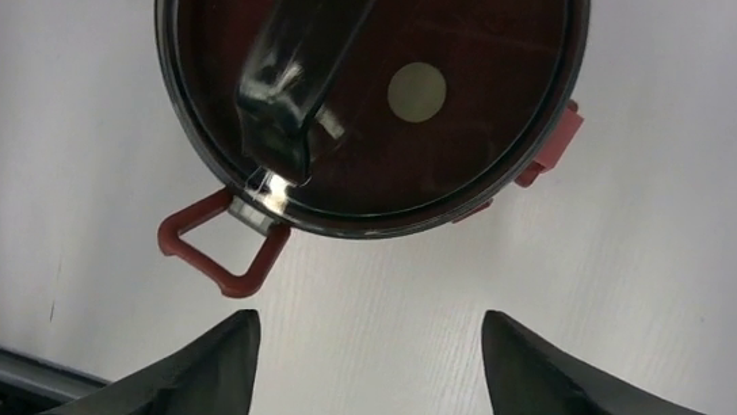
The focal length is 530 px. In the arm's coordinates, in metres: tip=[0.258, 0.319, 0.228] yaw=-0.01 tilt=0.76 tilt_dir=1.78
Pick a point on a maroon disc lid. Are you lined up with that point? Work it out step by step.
Maroon disc lid: at (377, 65)
Where the gripper would land if lowered vertically: (438, 241)
Gap right in the picture ≈ -0.006 m
Gap up in the picture ≈ 0.079 m
Picture right, in the arm's axes = (cos(yaw), sin(yaw)) = (cos(-0.01), sin(-0.01)) = (1.000, -0.010)
Picture up, in the arm's axes = (-sin(yaw), cos(yaw)) = (0.010, 1.000)
Move = gap right * picture right + gap up * picture up = -0.006 * (1.000, -0.010) + 0.079 * (0.010, 1.000) = (-0.005, 0.079) m
Target = tip + move = (0.258, 0.319) + (-0.005, 0.079) = (0.253, 0.398) m
Length of the move = sqrt((-0.005)^2 + 0.079^2) = 0.079 m
Lined up (within 0.02 m)? 0.079 >= 0.02, so no
